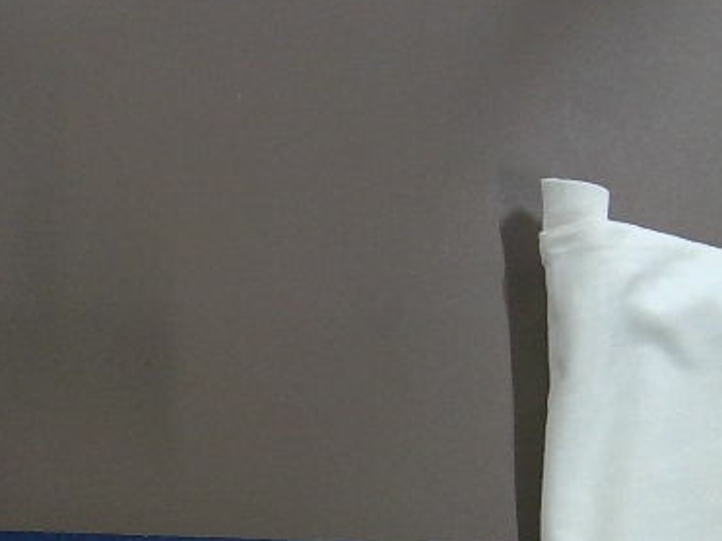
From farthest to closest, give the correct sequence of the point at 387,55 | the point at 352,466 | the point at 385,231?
the point at 387,55 > the point at 385,231 > the point at 352,466

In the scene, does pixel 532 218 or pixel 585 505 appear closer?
pixel 585 505

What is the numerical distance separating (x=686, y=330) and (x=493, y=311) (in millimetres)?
73

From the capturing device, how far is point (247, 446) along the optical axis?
31.3 cm

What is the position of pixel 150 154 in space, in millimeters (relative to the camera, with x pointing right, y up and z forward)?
(-80, 44, 342)

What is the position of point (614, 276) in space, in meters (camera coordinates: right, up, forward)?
(0.096, -0.002, 0.350)

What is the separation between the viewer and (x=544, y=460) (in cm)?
32.5

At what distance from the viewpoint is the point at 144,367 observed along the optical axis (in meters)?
0.316

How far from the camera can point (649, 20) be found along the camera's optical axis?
392 mm

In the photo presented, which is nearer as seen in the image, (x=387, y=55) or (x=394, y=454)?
(x=394, y=454)

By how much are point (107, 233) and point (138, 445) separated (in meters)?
0.079

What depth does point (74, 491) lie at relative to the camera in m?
0.300

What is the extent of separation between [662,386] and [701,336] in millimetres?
27

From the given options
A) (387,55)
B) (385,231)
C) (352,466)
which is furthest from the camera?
(387,55)

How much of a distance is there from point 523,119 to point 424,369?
11.2 centimetres

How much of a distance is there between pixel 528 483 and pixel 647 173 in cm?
13.5

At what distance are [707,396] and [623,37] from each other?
15.2 centimetres

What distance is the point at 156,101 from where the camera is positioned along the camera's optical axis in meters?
0.349

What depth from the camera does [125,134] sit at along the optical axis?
1.124 feet

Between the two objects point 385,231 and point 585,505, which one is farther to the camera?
point 385,231

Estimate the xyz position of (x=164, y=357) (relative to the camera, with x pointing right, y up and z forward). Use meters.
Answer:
(-0.071, -0.031, 0.318)

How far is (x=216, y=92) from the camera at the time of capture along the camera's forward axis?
354mm

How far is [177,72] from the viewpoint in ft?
1.161
